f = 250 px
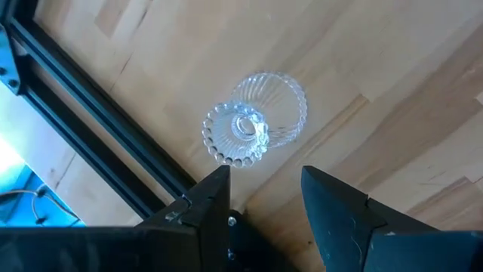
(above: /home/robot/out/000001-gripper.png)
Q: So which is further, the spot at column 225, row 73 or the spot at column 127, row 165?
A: The spot at column 127, row 165
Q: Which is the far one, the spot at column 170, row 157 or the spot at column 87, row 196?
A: The spot at column 87, row 196
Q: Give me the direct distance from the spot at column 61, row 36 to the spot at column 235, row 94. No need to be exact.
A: Approx. 0.21 meters
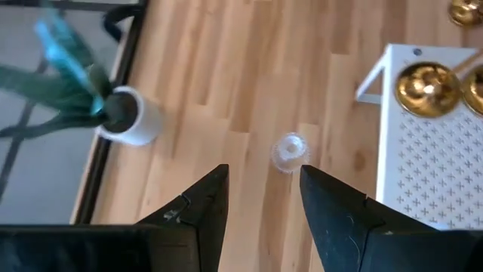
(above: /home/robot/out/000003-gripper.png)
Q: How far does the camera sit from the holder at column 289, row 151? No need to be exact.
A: Approx. 0.35 meters
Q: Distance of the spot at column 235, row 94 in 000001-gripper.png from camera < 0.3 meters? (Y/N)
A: Y
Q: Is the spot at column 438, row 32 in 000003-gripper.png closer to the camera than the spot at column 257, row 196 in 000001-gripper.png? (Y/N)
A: N
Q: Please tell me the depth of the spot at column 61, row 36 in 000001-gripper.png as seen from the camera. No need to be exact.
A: Approx. 0.27 meters
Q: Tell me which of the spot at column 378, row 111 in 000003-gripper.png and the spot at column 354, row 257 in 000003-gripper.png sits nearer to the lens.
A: The spot at column 354, row 257 in 000003-gripper.png
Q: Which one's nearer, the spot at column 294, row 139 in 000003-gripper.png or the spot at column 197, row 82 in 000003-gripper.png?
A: The spot at column 294, row 139 in 000003-gripper.png
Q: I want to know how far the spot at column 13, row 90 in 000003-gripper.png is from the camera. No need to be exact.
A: Approx. 0.31 meters
